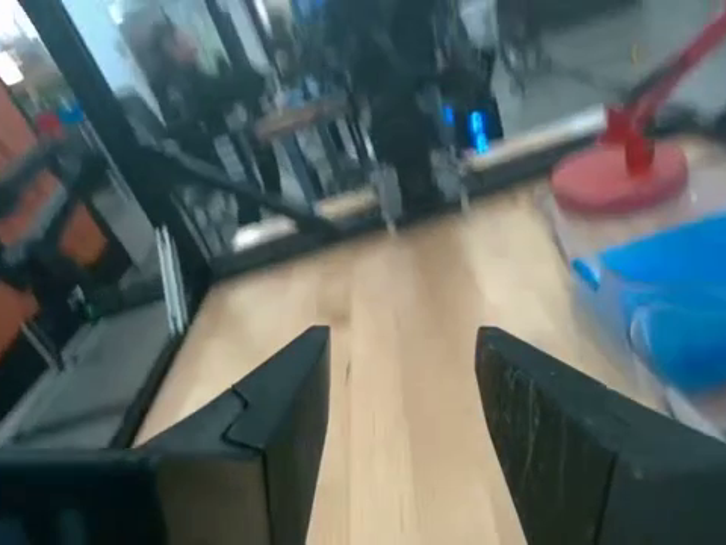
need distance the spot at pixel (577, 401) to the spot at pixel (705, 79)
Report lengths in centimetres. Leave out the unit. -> 80.4
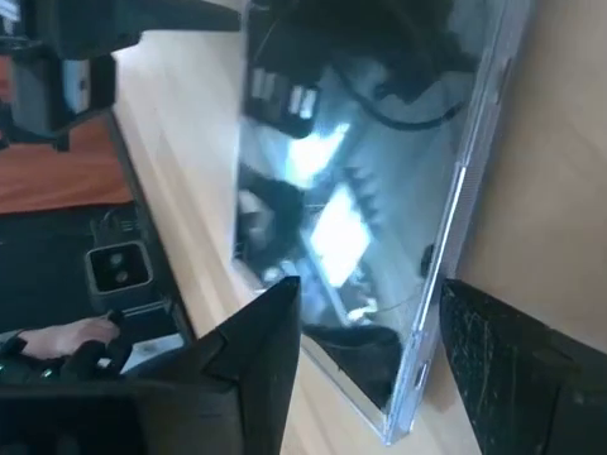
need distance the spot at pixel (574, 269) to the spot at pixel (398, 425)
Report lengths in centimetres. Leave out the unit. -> 7.8
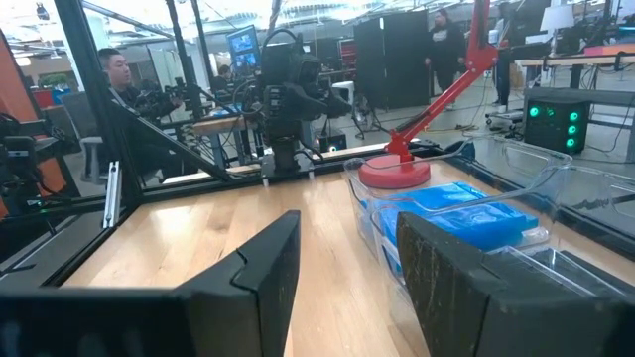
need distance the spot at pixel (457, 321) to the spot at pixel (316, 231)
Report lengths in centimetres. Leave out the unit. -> 45.0
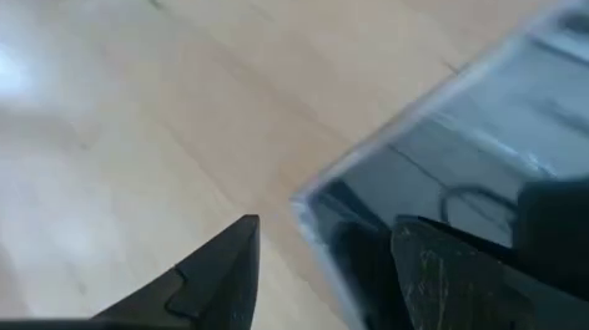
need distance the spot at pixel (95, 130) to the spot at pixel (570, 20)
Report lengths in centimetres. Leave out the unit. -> 21.4
